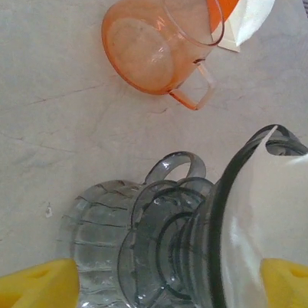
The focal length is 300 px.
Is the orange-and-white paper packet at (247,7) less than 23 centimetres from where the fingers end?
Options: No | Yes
No
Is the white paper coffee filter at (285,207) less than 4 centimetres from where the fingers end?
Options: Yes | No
No
